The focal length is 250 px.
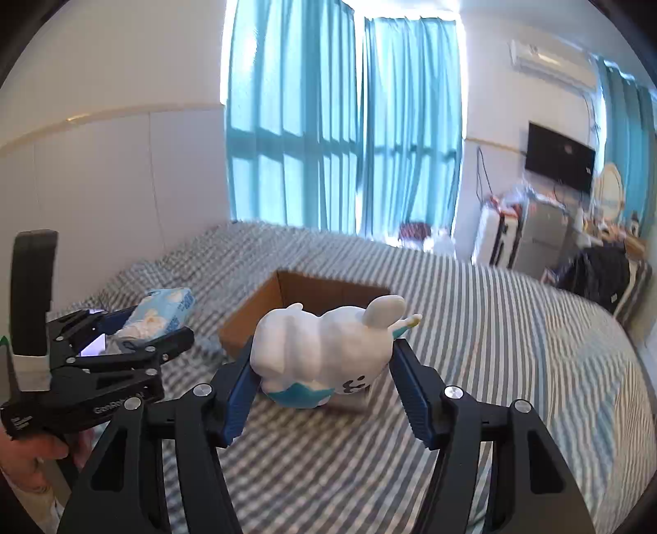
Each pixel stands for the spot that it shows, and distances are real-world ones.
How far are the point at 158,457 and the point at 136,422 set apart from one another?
1.5cm

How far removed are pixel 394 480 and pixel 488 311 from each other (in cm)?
39.3

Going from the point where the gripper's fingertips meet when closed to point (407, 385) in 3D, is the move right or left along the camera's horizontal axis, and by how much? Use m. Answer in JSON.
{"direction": "right", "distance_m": 0.029}

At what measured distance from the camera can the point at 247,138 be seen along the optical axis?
101.8cm

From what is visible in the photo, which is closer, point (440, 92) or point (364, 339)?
point (364, 339)

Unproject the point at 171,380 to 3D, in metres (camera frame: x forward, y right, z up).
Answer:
(0.349, -0.268, -0.179)

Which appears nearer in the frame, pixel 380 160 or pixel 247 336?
pixel 247 336

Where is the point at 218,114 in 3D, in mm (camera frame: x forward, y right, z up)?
(759, -419, 615)

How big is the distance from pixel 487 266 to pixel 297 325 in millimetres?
666

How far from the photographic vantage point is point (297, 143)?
4.312 ft

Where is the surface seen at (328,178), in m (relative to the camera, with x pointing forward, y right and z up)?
(1.702, 0.005, 0.684)

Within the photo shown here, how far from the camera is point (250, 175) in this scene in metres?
1.125

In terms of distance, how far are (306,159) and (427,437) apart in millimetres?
1552

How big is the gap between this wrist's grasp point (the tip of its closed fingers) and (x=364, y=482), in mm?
232

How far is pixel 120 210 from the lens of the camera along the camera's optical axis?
0.546m

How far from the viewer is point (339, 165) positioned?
183.1 cm

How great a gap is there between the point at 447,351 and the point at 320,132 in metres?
1.482

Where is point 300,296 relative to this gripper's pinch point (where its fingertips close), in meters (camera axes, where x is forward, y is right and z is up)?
(0.349, -0.053, -0.002)

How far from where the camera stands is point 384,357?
0.100m

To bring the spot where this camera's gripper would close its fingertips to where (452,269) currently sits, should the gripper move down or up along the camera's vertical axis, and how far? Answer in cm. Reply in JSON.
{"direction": "up", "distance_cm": 5.3}

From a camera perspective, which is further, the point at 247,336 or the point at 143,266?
the point at 143,266

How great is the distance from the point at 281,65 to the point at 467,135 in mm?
1580

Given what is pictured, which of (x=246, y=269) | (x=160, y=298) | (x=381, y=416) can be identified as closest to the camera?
(x=160, y=298)

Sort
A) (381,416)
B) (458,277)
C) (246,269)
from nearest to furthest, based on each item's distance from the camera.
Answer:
(381,416) → (458,277) → (246,269)

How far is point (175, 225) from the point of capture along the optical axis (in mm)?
753

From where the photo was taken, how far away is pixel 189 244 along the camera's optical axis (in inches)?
29.85

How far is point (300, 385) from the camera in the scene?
9.4 centimetres
